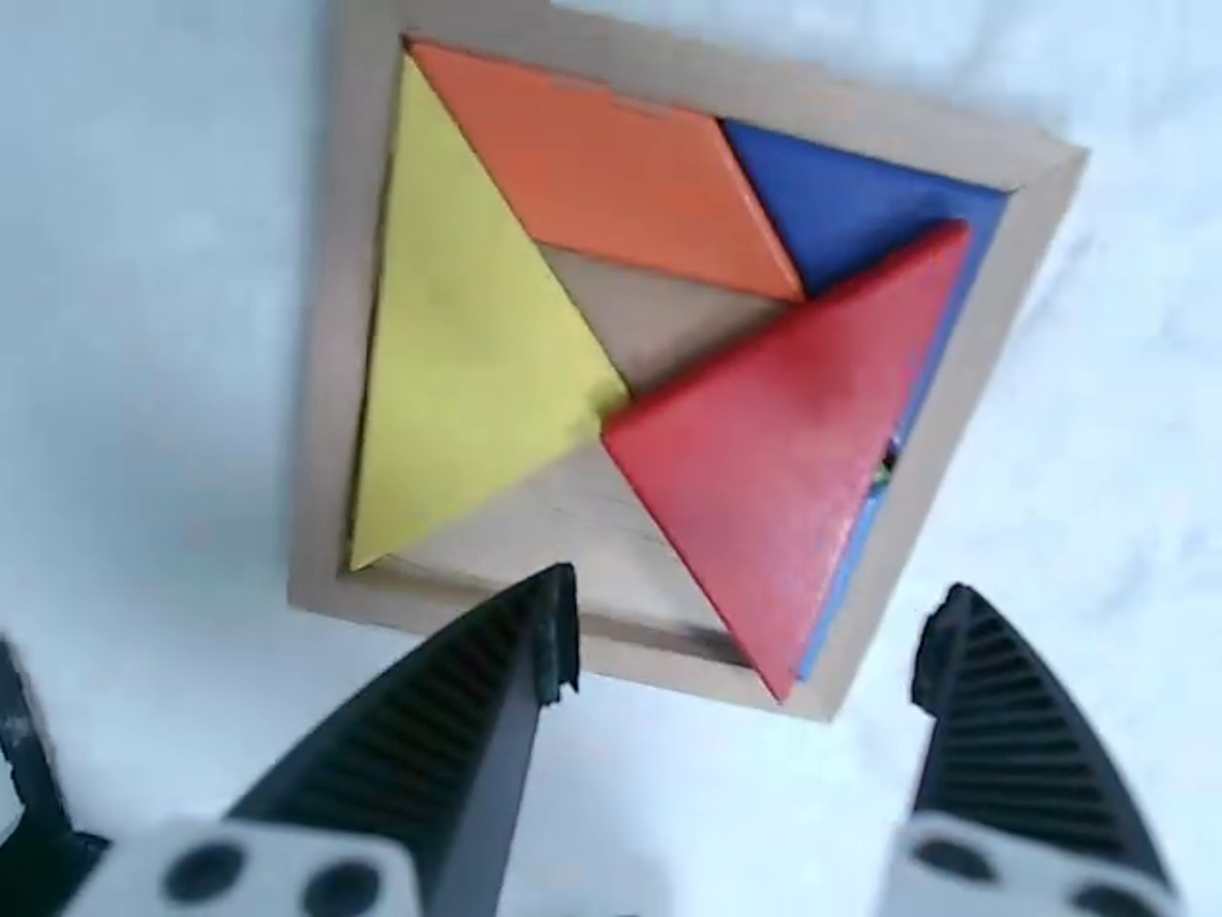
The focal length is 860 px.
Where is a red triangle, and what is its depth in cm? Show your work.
Location: (793, 449)
Opposite edges: (668, 380), (879, 465)
Apparent span = √((879 - 668)² + (465 - 380)²) = 227 px
Physical span ≈ 4.3 cm
Distance = focal length · physical span / apparent span = 860 · 4.3 / 227 = 16.3 cm
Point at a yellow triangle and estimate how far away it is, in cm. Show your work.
Location: (461, 365)
Opposite edges: (376, 310), (592, 334)
Apparent span = √((592 - 376)² + (334 - 310)²) = 217 px
Physical span ≈ 3.9 cm
Distance = focal length · physical span / apparent span = 860 · 3.9 / 217 = 15.5 cm
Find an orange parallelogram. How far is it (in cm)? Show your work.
Location: (602, 161)
Opposite edges: (584, 253), (627, 99)
Apparent span = √((627 - 584)² + (253 - 99)²) = 160 px
Physical span ≈ 2.6 cm
Distance = focal length · physical span / apparent span = 860 · 2.6 / 160 = 14.0 cm
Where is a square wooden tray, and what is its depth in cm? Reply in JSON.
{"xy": [346, 287], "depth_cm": 16.2}
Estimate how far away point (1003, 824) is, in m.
0.081
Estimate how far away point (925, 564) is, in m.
0.187
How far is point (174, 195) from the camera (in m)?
0.162
